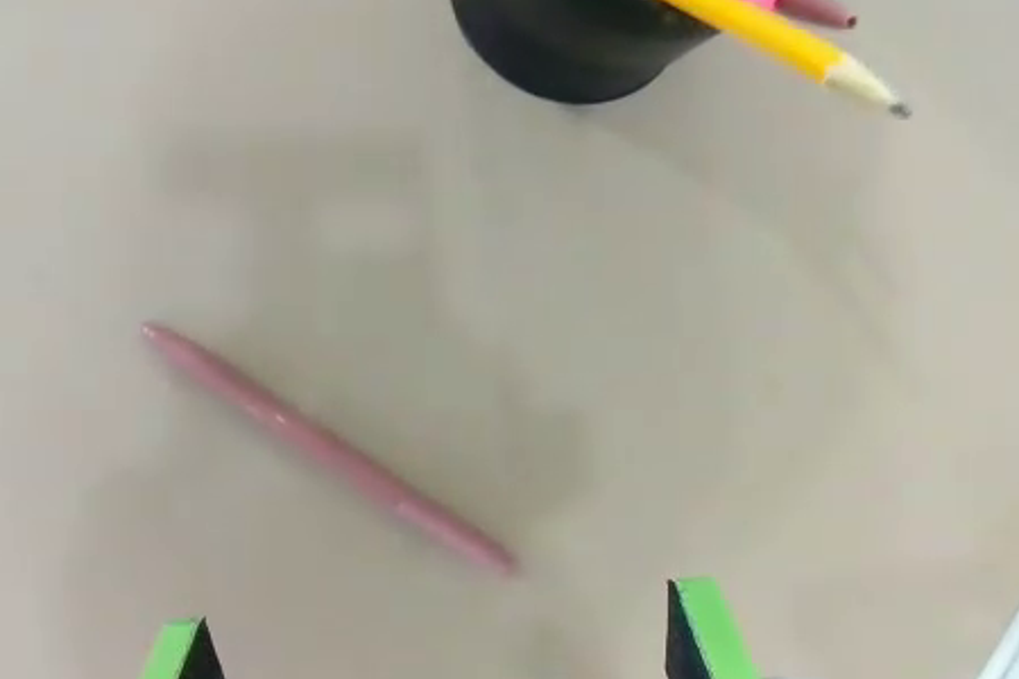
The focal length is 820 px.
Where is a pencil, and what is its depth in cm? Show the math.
Position in the image: (182, 351)
Opposite edges: (143, 328), (508, 571)
Size in pixels = √((508 − 143)² + (571 − 328)²) = 438 px
True size ≈ 14.3 cm
Depth = focal length × true size ÷ size in pixels = 820 × 14.3 ÷ 438 = 26.8 cm
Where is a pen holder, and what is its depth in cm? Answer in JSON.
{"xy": [564, 32], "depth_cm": 19.8}
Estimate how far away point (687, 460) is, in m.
0.28
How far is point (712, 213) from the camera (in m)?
0.27
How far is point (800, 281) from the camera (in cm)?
27.3
